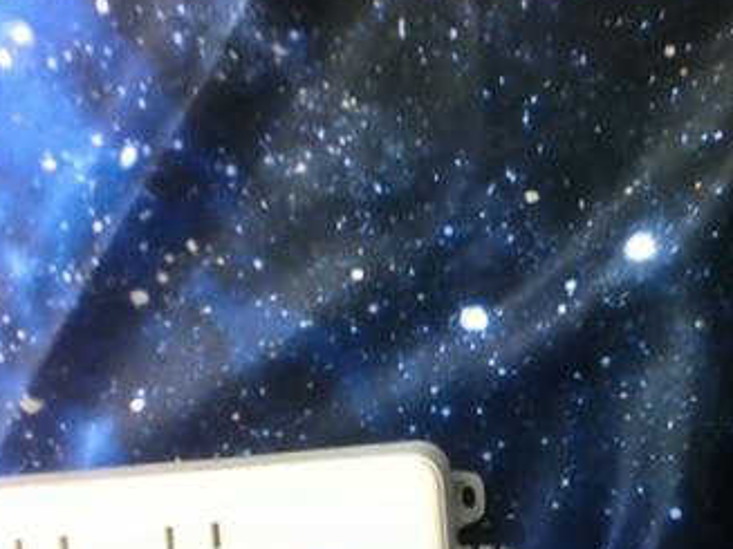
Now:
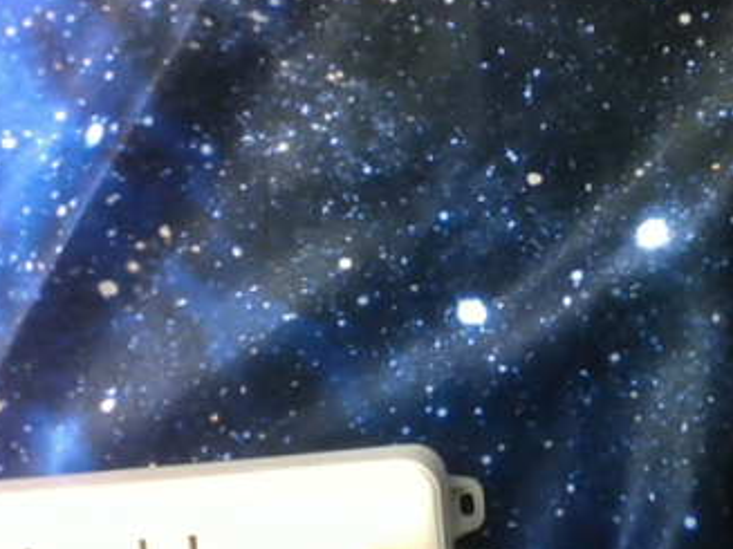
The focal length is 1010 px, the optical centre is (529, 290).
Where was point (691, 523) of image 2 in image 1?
[676, 514]
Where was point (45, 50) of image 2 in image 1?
[84, 80]
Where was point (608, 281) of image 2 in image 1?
[599, 290]
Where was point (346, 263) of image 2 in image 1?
[358, 274]
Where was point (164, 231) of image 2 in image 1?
[191, 245]
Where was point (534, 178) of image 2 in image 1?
[531, 196]
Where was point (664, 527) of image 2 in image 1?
[652, 518]
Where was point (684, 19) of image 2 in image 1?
[669, 51]
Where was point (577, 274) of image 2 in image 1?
[571, 284]
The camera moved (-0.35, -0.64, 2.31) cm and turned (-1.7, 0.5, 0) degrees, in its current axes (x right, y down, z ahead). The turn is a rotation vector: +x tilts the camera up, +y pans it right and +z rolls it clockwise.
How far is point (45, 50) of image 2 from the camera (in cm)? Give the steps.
Match in image 1: (84, 80)
Lens distortion: small
With the camera's turn undone = (84, 80) rotated by (1.7, -0.5, 0) degrees = (70, 48)
Disparity in x = 70 - 45 = 25 px
Pixels from centre = 70 - 529 = -459 px
Depth = (focal length * move right - pixels from centre * move ahead) / disparity = (1010 * (-0.35) - (-459) * 2.31) / 25 = (-353.5 - (-1060.29)) / 25 = 706.79 / 25 = 28.3 cm
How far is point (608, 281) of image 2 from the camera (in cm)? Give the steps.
Match in image 1: (599, 290)
Lens distortion: small
With the camera's turn undone = (599, 290) rotated by (1.7, -0.5, 0) degrees = (590, 260)
Disparity in y = 260 - 281 = -21 px
Pixels from centre = 260 - 290 = -30 px
Depth = (focal length * move down - pixels from centre * move ahead) / disparity = (1010 * (-0.64) - (-30) * 2.31) / (-21) = (-646.4 - (-69.3)) / (-21) = -577.1 / (-21) = 27.5 cm
